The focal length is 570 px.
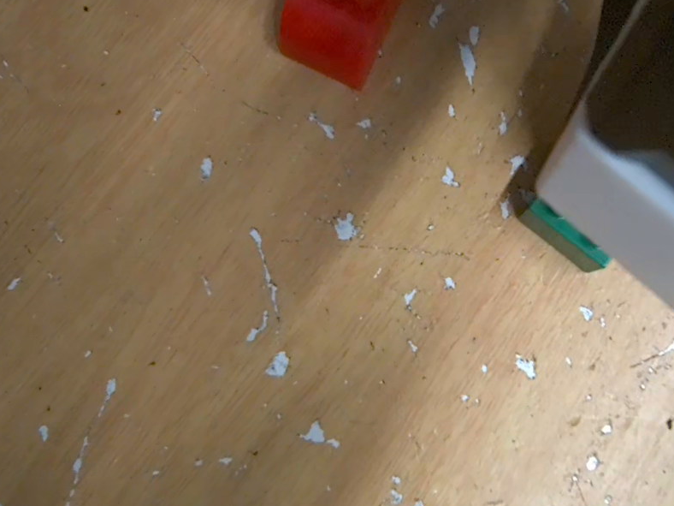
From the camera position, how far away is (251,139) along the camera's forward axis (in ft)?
0.703

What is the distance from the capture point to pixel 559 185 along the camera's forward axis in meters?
0.080

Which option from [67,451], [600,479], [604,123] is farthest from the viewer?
[67,451]

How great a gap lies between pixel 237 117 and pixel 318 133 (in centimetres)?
2.9

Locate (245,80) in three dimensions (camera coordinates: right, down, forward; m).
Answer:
(-0.031, -0.058, 0.216)

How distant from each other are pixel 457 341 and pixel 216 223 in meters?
0.094

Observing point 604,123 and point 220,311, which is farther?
point 220,311

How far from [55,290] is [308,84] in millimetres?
110

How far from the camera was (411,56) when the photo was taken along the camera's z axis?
0.211 metres

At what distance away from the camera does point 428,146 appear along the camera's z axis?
0.680 ft

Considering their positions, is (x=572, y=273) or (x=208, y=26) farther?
(x=208, y=26)

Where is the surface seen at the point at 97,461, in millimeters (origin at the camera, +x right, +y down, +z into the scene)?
(-78, 66, 210)

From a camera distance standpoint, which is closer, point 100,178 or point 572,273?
point 572,273

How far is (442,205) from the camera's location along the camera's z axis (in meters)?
0.205

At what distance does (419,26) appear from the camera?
21.2 centimetres

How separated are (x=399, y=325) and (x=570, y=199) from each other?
127 millimetres

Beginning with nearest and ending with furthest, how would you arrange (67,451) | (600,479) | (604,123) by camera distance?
1. (604,123)
2. (600,479)
3. (67,451)

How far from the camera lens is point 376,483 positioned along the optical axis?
0.199 metres

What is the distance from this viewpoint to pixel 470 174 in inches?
8.07

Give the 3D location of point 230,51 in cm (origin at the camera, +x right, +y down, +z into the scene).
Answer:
(-3.6, -6.8, 21.8)

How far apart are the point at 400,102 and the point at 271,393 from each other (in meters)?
0.107

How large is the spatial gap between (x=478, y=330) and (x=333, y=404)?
5.7cm

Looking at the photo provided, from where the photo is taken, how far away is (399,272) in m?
0.204
